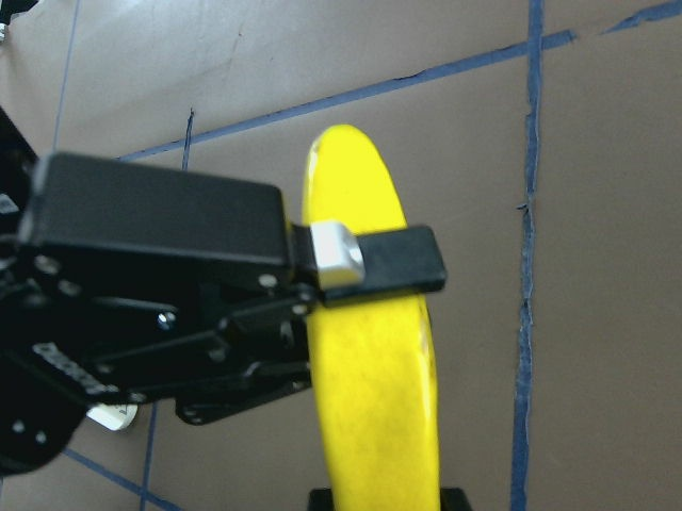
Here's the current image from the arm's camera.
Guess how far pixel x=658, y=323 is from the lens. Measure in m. 0.266 metres.
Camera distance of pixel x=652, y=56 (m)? 0.286 metres.
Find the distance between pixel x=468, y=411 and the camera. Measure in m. 0.323 metres.
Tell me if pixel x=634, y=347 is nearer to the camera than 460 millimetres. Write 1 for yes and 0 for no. 1
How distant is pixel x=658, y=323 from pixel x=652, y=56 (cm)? 15.4 centimetres.
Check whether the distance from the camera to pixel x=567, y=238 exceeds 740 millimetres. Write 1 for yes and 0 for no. 0
